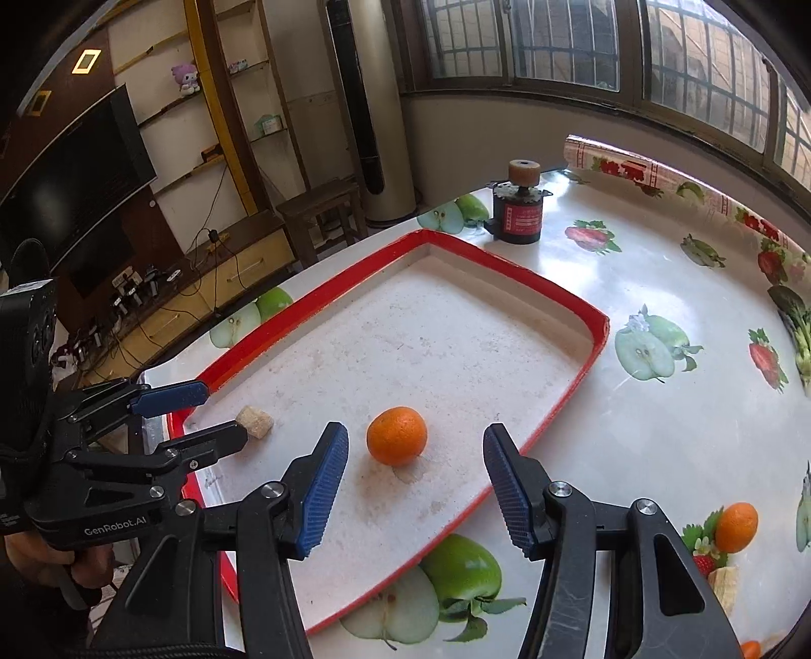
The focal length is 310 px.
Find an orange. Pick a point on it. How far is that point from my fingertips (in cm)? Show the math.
Where the fingertips would meet: at (416, 435), depth ≈ 12.9 cm
Orange: at (398, 433), depth ≈ 16.3 cm
Ahead = object depth − fingertip depth = 16.3 − 12.9 = 3.4 cm
Right of the fingertips ≈ -0.9 cm
Down from the fingertips ≈ 0.9 cm
Total distance = √(ahead² + right² + down²) = √(3.4² + (-0.9)² + 0.9²) = 3.6 cm
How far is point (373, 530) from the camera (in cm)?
15.5
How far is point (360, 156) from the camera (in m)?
1.61
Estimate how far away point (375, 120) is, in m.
1.42
